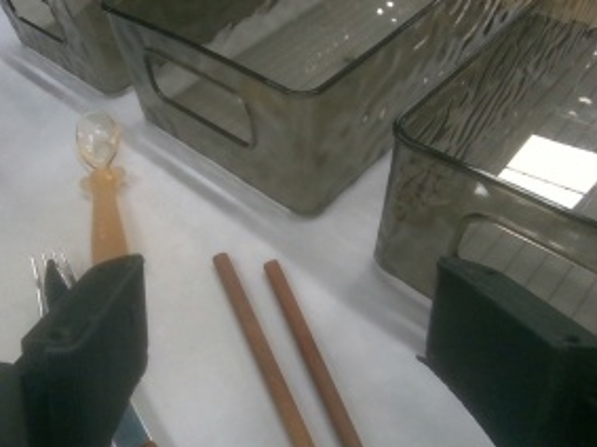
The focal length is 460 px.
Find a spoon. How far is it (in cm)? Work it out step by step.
Pixel: (95, 125)
Edges: (85, 188), (119, 185)
Apparent size = sqrt((119 - 85)**2 + (188 - 185)**2) = 34 px
Real size ~ 2.0 cm
Distance = focal length * real size / apparent size = 460 * 2.0 / 34 = 27.1 cm
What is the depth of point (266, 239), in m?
0.24
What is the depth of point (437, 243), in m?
0.17
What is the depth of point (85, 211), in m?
0.27
